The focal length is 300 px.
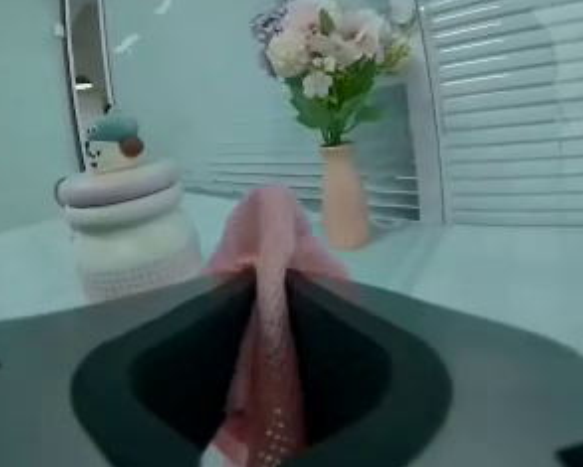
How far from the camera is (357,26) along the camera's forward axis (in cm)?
22.4

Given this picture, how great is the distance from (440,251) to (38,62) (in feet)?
7.13

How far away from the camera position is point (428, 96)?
33.6 cm

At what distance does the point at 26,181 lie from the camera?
141.1 centimetres

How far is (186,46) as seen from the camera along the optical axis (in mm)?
596

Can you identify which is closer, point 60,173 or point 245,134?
point 245,134

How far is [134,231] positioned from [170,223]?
0.02m

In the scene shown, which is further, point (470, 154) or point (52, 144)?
point (52, 144)

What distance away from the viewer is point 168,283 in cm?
15.3

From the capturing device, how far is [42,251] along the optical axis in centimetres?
48.3

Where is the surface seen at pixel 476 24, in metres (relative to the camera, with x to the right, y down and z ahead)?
(0.235, -0.231, 0.272)

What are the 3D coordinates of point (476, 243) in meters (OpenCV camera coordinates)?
(0.214, 0.023, 0.337)

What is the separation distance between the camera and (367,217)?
38.4 cm

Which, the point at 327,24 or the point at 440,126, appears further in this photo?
the point at 440,126

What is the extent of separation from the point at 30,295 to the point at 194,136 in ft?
1.67

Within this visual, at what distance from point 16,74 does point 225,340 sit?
2.13m

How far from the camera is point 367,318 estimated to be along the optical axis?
84 millimetres

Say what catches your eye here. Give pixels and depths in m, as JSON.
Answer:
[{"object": "pink cloth", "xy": [267, 364], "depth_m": 0.109}, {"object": "cup", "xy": [122, 211], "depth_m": 0.133}]
